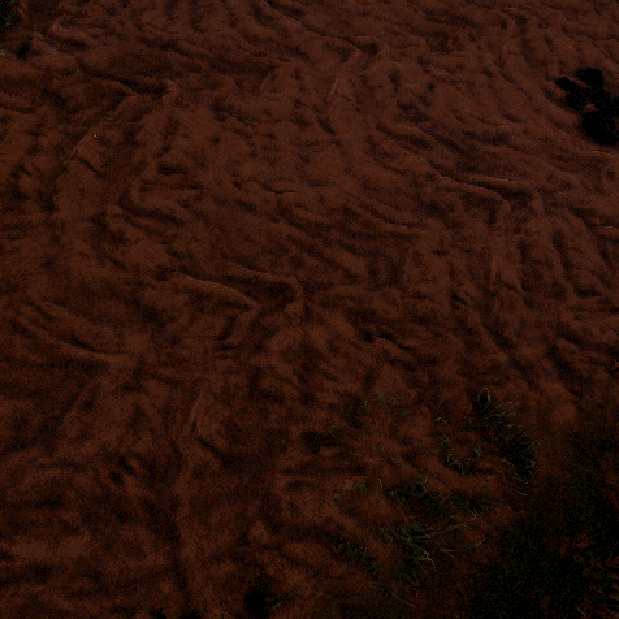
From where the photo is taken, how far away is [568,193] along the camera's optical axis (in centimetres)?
218

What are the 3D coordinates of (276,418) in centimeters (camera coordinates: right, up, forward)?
(-11, -37, 143)

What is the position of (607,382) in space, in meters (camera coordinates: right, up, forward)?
(1.18, -0.29, 1.64)

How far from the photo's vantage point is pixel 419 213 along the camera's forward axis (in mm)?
2012

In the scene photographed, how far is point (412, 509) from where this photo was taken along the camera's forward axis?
53.3 inches

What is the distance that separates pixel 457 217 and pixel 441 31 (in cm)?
175

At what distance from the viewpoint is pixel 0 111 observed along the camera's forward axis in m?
1.98

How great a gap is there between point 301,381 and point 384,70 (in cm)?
206

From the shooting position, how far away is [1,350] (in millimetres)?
1451

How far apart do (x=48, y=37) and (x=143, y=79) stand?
679 mm

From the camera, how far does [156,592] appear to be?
116 centimetres

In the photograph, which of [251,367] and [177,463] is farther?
[251,367]

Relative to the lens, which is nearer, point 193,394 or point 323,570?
point 323,570

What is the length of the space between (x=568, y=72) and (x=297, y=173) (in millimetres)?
2229

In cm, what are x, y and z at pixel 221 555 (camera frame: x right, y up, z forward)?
(-26, -72, 123)

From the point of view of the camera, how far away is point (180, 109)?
2.14m

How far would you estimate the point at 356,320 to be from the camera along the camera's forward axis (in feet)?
5.51

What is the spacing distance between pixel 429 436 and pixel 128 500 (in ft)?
3.25

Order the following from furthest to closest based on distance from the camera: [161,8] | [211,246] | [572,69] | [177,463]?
[572,69]
[161,8]
[211,246]
[177,463]

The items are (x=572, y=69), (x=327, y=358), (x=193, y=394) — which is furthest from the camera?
(x=572, y=69)

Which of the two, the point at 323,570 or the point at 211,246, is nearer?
the point at 323,570

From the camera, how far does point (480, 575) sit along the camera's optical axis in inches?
49.8

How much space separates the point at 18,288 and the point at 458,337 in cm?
170
